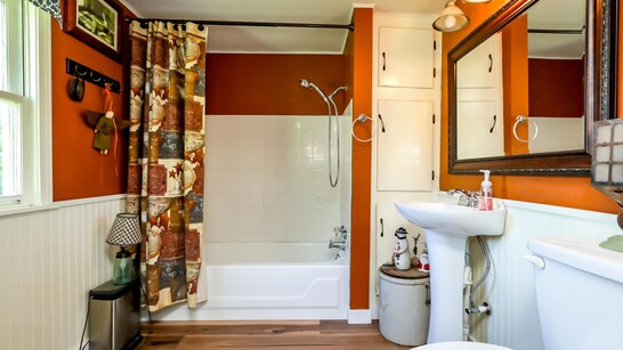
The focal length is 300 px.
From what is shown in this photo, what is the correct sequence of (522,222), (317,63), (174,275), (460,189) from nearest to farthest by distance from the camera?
(522,222) < (460,189) < (174,275) < (317,63)

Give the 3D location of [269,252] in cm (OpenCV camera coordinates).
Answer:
(-39, 74, 287)

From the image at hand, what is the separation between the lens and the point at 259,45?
2736 mm

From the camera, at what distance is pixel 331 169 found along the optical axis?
289cm

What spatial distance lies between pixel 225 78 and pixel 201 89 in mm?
826

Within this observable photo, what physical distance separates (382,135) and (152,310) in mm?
1985

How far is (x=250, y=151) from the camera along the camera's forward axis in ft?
9.62

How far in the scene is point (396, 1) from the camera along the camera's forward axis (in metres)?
2.01

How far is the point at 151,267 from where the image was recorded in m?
2.05

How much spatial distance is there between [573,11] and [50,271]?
2585 millimetres

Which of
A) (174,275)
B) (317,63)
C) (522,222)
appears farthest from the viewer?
(317,63)

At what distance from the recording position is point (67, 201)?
166 centimetres

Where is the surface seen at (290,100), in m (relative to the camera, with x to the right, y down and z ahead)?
(-0.19, -0.71, 2.90)

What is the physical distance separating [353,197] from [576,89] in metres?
1.36

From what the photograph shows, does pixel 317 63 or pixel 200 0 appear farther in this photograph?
pixel 317 63

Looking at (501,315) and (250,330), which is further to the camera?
(250,330)

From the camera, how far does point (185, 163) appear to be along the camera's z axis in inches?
82.5

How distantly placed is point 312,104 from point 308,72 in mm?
302

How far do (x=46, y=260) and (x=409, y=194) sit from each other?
6.98 ft

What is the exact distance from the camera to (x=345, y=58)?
8.80 feet

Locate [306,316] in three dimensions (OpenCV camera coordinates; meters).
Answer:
(-0.03, 1.04, 2.20)

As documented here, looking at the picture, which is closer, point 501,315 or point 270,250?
point 501,315

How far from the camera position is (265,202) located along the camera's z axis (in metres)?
2.92
